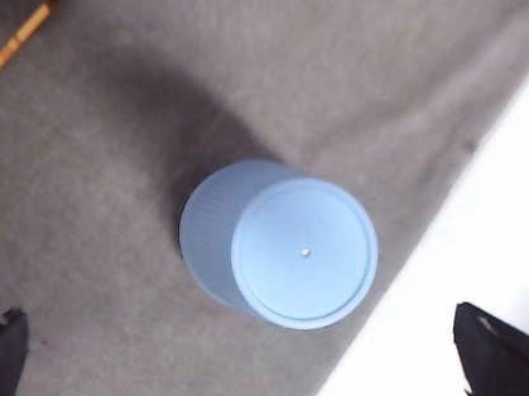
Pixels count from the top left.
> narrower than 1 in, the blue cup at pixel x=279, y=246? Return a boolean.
false
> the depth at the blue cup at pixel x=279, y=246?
8.4 in
